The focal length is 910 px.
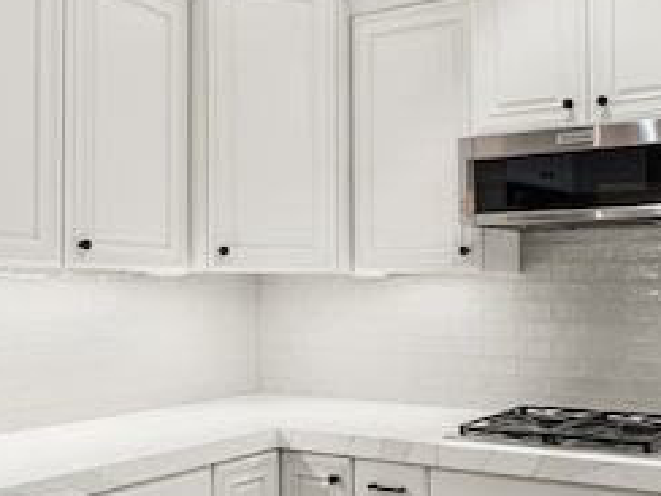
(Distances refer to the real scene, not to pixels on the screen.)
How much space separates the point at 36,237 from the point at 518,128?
1.39 meters

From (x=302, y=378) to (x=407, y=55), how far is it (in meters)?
1.35

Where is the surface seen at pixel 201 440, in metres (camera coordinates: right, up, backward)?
(-0.35, -0.54, -2.63)

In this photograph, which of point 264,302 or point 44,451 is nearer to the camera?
point 44,451

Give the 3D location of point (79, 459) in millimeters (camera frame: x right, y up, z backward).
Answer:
(-621, -536, -2430)

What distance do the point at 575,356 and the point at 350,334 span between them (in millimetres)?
907

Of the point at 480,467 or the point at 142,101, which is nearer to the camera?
the point at 480,467

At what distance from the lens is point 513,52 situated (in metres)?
2.71

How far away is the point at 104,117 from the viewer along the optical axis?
9.17 ft

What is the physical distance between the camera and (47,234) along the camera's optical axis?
261 cm

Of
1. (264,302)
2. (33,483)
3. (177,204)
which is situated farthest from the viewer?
(264,302)

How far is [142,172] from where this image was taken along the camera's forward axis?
115 inches

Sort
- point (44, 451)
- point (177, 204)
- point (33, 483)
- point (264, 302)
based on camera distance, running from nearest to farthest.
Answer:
1. point (33, 483)
2. point (44, 451)
3. point (177, 204)
4. point (264, 302)

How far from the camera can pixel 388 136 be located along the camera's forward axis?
10.1 feet

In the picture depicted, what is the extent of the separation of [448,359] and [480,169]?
82 centimetres

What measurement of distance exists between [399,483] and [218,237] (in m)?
1.01

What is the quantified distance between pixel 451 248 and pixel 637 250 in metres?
0.61

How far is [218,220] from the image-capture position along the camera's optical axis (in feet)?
9.99

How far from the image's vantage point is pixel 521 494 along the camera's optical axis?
2.37 metres

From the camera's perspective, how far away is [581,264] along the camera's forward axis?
2.95 meters

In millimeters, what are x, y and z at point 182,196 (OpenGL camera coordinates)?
(-465, 168, -3052)

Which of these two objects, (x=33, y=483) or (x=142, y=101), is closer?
(x=33, y=483)

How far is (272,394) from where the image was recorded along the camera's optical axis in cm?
368
